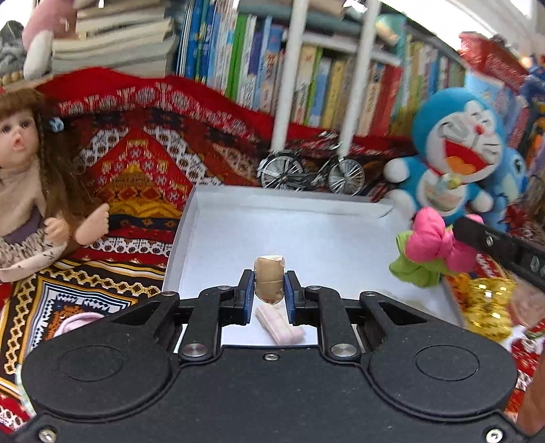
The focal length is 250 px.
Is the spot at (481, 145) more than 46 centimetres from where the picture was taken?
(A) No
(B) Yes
A
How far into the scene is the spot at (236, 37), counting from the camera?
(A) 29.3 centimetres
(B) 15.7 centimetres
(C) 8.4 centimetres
A
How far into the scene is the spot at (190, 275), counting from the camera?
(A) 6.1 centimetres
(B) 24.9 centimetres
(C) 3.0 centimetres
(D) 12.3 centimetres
B
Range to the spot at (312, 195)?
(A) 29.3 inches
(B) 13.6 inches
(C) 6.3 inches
B
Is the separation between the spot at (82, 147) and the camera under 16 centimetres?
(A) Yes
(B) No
B
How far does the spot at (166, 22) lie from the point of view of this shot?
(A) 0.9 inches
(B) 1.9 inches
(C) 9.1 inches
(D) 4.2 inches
C
